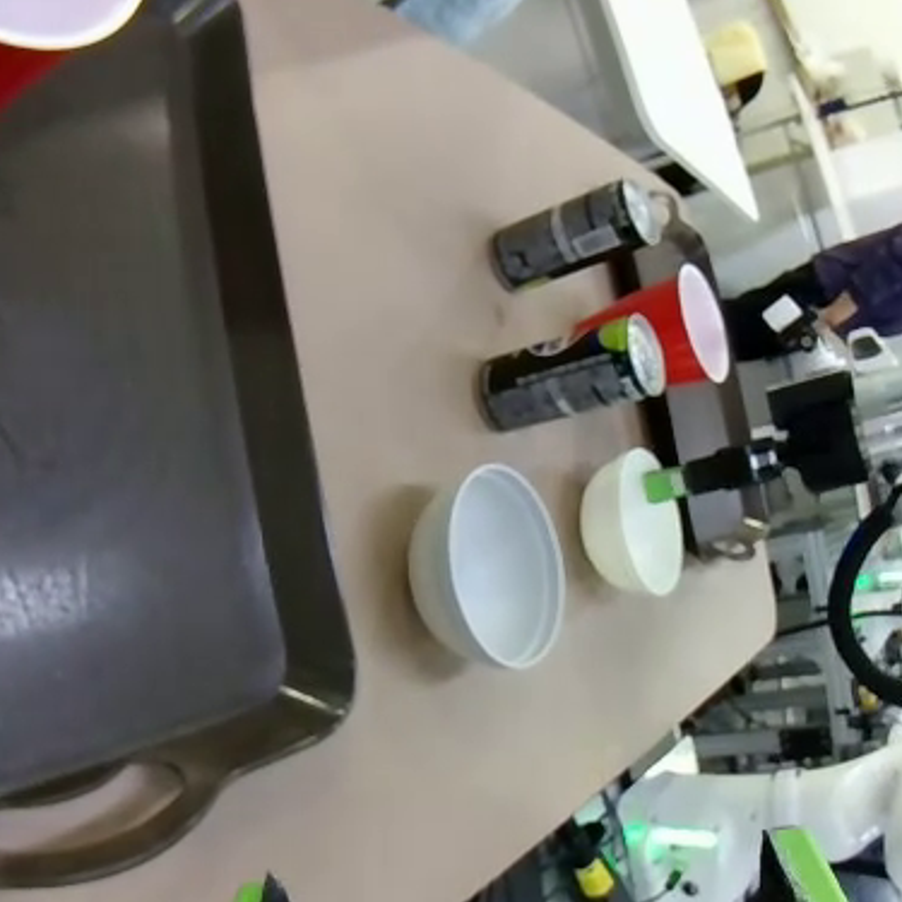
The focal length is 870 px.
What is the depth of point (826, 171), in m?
3.56
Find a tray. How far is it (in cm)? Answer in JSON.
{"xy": [30, 564], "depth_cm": 28.3}
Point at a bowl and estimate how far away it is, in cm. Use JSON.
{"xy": [484, 556], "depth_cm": 51.7}
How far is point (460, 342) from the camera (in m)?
0.56
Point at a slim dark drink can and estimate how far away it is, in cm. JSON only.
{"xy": [614, 364], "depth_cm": 51.4}
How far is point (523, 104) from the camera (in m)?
0.72
